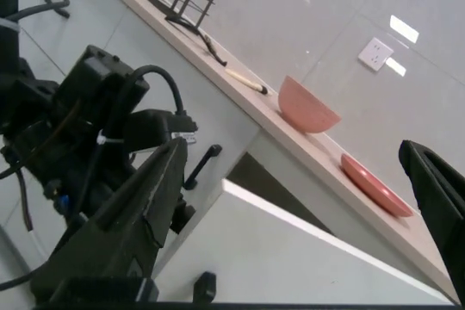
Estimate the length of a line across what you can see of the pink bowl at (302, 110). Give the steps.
Real span ≈ 12.2 cm
Endpoints: (280, 92), (326, 130)
Apparent span = √((326 − 280)² + (130 − 92)²) = 60 px
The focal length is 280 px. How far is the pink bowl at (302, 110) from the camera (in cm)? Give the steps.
Distance = focal length × real span / apparent span = 280 × 12.2 / 60 = 56.9 cm
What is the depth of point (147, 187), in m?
0.091
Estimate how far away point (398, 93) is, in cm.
94.3
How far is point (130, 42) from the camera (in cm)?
57.6
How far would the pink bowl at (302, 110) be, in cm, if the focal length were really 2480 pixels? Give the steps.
Distance = focal length × real span / apparent span = 2480 × 12.2 / 60 = 504.3 cm
